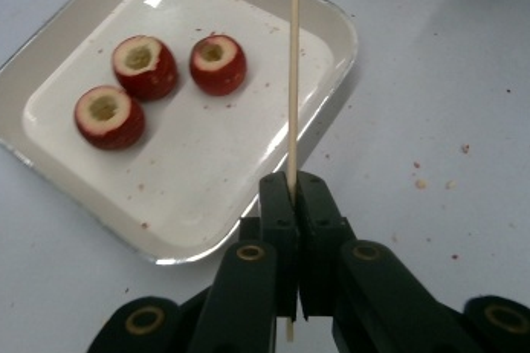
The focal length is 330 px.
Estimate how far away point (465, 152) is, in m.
0.15
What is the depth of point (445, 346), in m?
0.05
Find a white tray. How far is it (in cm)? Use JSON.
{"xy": [168, 191], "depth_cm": 15.8}
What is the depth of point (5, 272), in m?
0.15
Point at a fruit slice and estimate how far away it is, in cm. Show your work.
Position in the image: (110, 115)
Edges: (84, 93), (133, 142)
Apparent size = √((133 − 84)² + (142 − 93)²) = 69 px
Real size ≈ 3.1 cm
Depth = focal length × real size ÷ apparent size = 330 × 3.1 ÷ 69 = 14.8 cm
